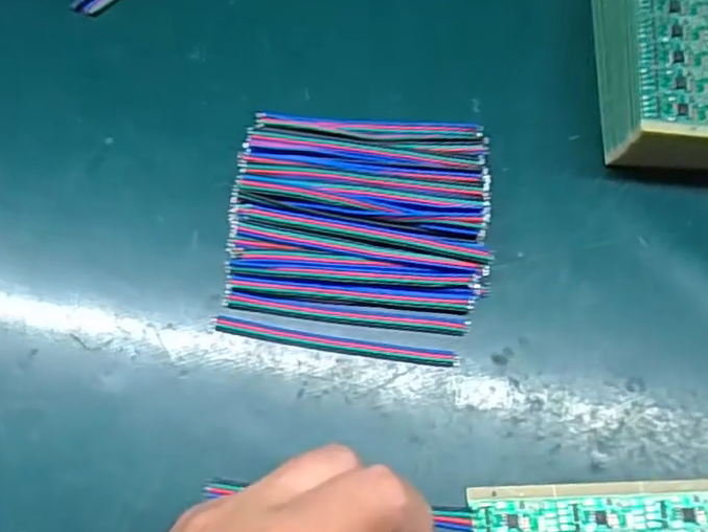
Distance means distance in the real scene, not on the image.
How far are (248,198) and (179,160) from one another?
0.162ft

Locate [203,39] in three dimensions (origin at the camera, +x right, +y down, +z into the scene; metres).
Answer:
(-0.071, -0.106, 0.315)

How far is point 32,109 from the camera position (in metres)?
0.30

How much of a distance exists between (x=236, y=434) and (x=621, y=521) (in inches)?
5.73

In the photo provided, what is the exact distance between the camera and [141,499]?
0.807 ft

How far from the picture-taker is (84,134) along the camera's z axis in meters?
0.30

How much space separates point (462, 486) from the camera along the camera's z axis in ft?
0.82

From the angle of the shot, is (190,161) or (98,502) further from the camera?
(190,161)

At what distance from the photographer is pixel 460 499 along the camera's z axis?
0.25m

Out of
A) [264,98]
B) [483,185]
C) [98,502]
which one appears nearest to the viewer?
[98,502]

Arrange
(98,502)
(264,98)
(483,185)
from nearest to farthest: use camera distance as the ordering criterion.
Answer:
(98,502) → (483,185) → (264,98)

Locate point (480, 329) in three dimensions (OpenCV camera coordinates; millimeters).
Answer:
(51, 25, 270)

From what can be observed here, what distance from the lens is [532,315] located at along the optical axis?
10.73 inches

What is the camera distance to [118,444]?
0.25m

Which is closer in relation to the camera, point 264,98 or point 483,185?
point 483,185

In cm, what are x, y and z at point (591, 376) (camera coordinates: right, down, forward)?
(9.4, 4.4, 26.6)

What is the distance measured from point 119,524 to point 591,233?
0.716ft

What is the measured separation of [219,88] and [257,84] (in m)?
0.02

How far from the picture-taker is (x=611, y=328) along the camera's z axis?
0.27 meters

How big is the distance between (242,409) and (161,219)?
0.09 meters

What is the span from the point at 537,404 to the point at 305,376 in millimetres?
90

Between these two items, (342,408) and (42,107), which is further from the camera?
(42,107)

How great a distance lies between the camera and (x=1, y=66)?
314 mm
